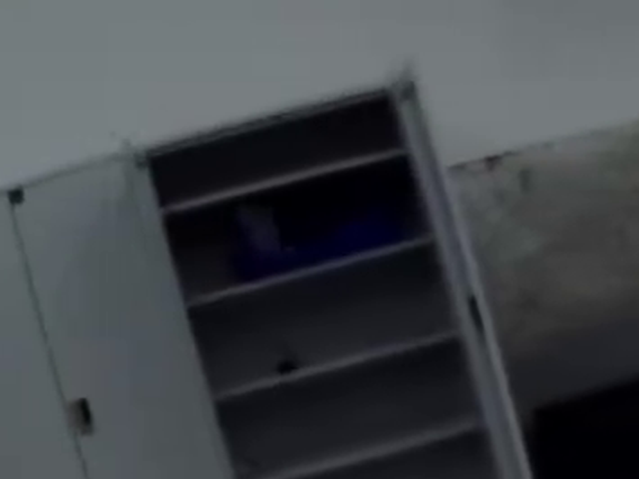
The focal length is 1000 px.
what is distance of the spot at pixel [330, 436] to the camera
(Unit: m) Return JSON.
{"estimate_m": 3.93}
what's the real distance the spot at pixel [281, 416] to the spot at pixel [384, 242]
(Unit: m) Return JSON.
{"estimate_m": 0.81}
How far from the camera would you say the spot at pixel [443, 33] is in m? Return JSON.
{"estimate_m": 4.06}
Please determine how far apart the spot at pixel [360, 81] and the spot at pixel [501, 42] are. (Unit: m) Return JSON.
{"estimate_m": 0.65}
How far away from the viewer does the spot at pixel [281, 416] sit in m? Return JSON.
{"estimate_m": 3.94}
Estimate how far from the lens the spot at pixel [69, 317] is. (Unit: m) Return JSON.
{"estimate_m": 3.59}
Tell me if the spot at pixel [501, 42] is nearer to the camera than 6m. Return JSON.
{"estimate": true}
